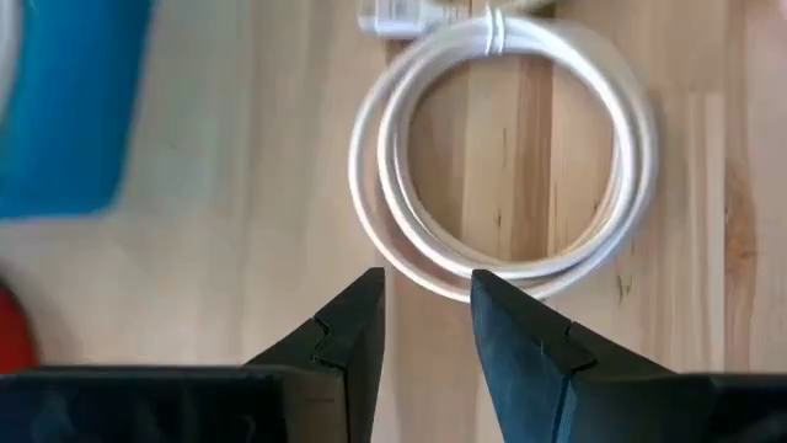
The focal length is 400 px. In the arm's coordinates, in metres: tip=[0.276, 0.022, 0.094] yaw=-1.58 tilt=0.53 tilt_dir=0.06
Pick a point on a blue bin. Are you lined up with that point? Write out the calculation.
Blue bin: at (69, 108)
Spot straight below the gripper: (424, 295)
Offset right in the image ≈ -0.153 m
Offset up in the image ≈ 0.079 m
Image right, in the arm's axes = (cos(yaw), sin(yaw)) = (cos(-1.58), sin(-1.58)) = (-0.009, -1.000)
Image up, in the arm's axes = (-sin(yaw), cos(yaw)) = (1.000, -0.009)
Move = offset right × image right + offset up × image up = -0.153 × (-0.009, -1.000) + 0.079 × (1.000, -0.009) = (0.080, 0.152) m
Target = tip + move = (0.276, 0.022) + (0.080, 0.152) = (0.356, 0.174) m
Distance to move = √(0.080² + 0.152²) = 0.172 m
Lined up (within 0.02 m)? 0.172 ≥ 0.02, so no
